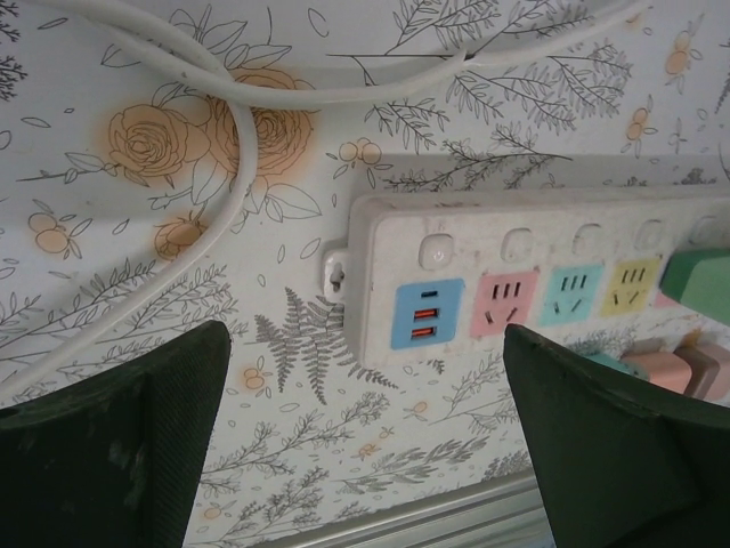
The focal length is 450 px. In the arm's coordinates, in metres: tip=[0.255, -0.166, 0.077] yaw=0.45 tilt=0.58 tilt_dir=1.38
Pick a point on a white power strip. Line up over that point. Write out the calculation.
White power strip: at (441, 268)
Spot straight below the gripper: (313, 259)
Offset right in the image ≈ 0.049 m
Offset up in the image ≈ 0.001 m
Image right, in the arm's axes = (cos(yaw), sin(yaw)) = (cos(0.45), sin(0.45)) = (0.900, 0.435)
Image up, in the arm's axes = (-sin(yaw), cos(yaw)) = (-0.435, 0.900)
Move = offset right · image right + offset up · image up = 0.049 · (0.900, 0.435) + 0.001 · (-0.435, 0.900) = (0.044, 0.022) m
Goal = tip + move = (0.255, -0.166) + (0.044, 0.022) = (0.299, -0.144) m
Length of the move = √(0.044² + 0.022²) = 0.049 m
Already lined up (within 0.02 m)? 0.049 ≥ 0.02, so no
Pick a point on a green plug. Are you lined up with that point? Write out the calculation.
Green plug: at (696, 280)
Spot straight below the gripper: (313, 259)
Offset right in the image ≈ 0.193 m
Offset up in the image ≈ -0.022 m
Image right, in the arm's axes = (cos(yaw), sin(yaw)) = (cos(0.45), sin(0.45)) = (0.900, 0.435)
Image up, in the arm's axes = (-sin(yaw), cos(yaw)) = (-0.435, 0.900)
Move = offset right · image right + offset up · image up = 0.193 · (0.900, 0.435) + (-0.022) · (-0.435, 0.900) = (0.183, 0.064) m
Goal = tip + move = (0.255, -0.166) + (0.183, 0.064) = (0.438, -0.102) m
Length of the move = √(0.183² + 0.064²) = 0.194 m
Lined up (within 0.02 m)? 0.194 ≥ 0.02, so no
